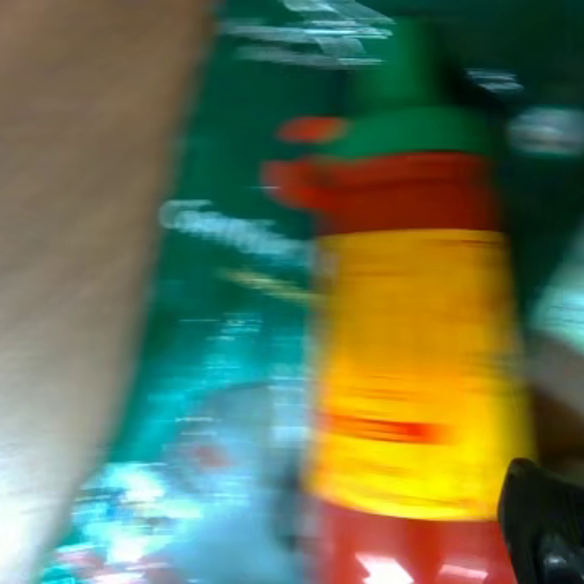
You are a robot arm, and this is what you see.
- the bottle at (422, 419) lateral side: Right.
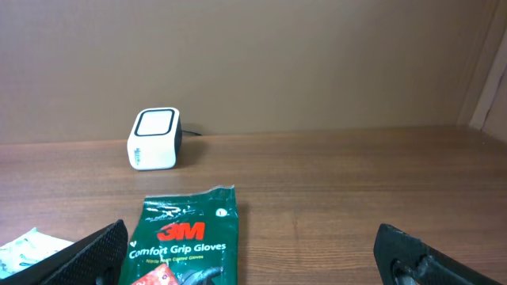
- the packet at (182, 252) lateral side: Left.
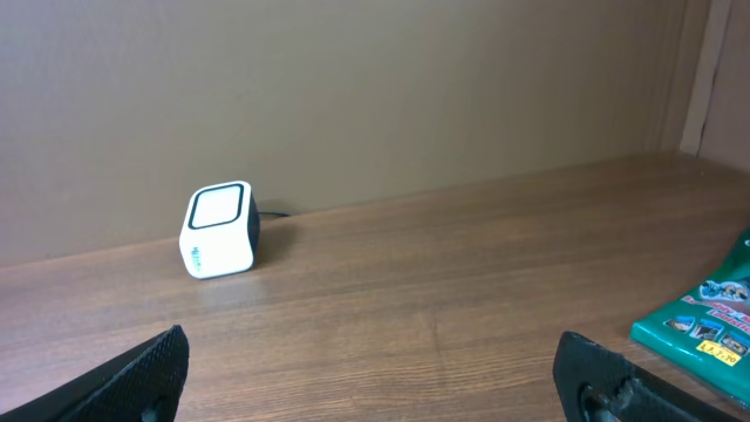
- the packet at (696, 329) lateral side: Right.
